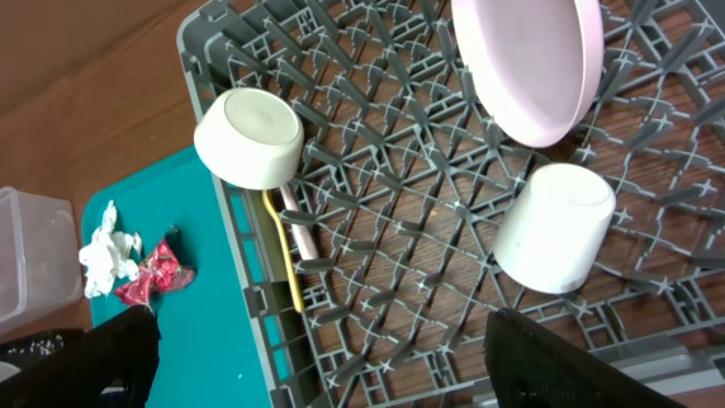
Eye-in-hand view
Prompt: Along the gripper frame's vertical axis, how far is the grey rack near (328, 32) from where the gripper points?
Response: Up 2.5 centimetres.

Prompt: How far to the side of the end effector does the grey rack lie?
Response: Right 0.7 centimetres.

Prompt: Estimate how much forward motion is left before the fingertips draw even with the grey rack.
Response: 44.9 centimetres.

